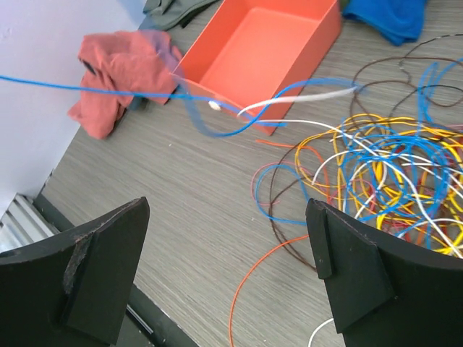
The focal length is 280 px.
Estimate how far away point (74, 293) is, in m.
0.081
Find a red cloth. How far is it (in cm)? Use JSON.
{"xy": [129, 61], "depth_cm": 48.2}
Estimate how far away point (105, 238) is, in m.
0.100
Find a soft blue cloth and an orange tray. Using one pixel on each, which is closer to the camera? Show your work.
Soft blue cloth: pixel (398, 18), depth ≈ 34.2 cm
Orange tray: pixel (259, 46), depth ≈ 46.3 cm
Depths: 34.2 < 46.3
Closer to the camera: soft blue cloth
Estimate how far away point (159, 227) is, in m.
0.441
